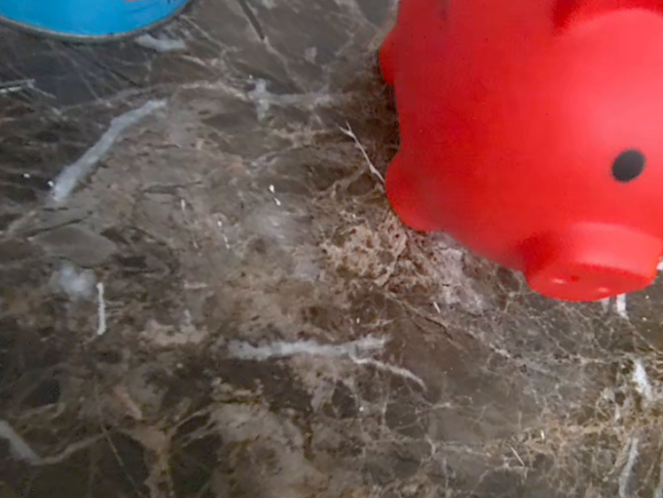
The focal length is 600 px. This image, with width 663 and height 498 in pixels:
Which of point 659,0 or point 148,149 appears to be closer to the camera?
point 659,0

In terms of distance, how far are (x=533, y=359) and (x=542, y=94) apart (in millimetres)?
102

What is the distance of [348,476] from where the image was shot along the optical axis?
163 millimetres

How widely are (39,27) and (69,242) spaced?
0.180ft

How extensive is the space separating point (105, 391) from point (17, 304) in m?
0.027

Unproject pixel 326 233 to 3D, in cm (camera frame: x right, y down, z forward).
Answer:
(0.0, -0.4, 18.8)

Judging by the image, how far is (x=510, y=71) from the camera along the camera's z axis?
0.135m

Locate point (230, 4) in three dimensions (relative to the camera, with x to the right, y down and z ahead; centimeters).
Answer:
(-3.0, -7.1, 20.3)

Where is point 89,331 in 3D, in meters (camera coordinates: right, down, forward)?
(-0.058, 0.020, 0.153)

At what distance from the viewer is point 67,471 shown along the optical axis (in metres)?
0.141

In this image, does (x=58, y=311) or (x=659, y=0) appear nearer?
(x=659, y=0)

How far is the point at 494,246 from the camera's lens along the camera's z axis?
16.2 centimetres

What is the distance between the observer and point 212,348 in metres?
0.163

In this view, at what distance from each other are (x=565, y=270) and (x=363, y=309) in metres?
0.063

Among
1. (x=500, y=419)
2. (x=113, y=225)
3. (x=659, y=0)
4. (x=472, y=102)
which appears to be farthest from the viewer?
(x=500, y=419)

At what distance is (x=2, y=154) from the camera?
6.34 inches

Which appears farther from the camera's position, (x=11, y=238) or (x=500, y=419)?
(x=500, y=419)

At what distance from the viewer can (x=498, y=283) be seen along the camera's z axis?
0.679 feet

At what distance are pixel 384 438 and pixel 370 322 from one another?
0.033 meters

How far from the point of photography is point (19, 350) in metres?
0.147

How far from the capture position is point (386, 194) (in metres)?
0.201

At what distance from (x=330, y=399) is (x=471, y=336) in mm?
55

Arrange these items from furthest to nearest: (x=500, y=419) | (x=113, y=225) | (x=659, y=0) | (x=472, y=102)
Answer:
(x=500, y=419)
(x=113, y=225)
(x=472, y=102)
(x=659, y=0)
